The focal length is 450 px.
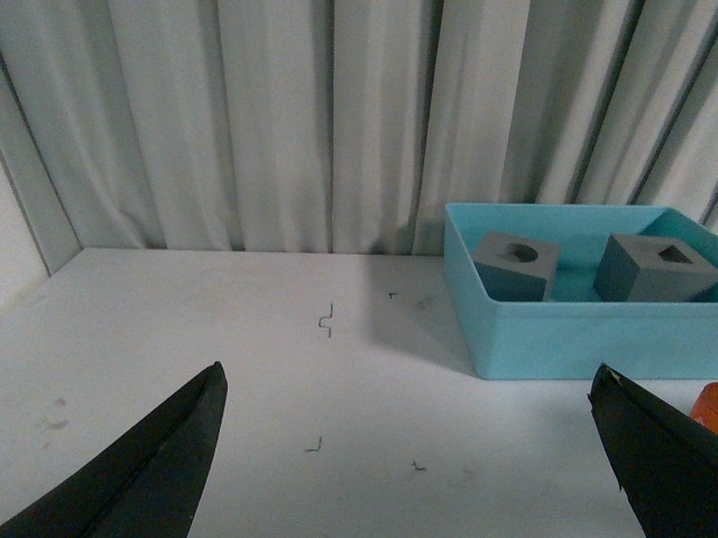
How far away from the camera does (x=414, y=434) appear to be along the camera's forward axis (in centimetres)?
40.1

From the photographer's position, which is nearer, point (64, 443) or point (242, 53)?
point (64, 443)

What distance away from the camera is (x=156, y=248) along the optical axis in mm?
684

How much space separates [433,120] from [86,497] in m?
0.559

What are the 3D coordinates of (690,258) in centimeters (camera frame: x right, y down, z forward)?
(39.0, -2.0, 52.1)

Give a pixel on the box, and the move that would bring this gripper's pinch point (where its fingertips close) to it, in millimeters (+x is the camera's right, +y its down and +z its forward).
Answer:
(562, 336), offset (183, 36, 317)

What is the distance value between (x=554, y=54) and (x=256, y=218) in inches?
17.14

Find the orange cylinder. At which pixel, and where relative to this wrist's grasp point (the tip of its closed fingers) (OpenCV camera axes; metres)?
(709, 405), offset (0.252, 0.075, 0.229)

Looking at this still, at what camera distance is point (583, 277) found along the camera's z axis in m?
0.633

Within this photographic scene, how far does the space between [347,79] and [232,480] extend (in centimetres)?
43.9

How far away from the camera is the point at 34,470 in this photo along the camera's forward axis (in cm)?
36.3

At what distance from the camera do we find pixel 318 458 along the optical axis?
0.378 meters

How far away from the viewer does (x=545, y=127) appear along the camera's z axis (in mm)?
580

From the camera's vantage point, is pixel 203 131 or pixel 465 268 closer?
pixel 465 268

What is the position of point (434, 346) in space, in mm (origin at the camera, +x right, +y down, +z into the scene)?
(85, 80, 504)

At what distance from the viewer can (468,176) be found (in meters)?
0.596

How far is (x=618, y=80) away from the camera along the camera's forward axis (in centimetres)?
54.9

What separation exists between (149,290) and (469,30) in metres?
0.499

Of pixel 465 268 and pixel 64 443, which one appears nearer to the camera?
pixel 64 443
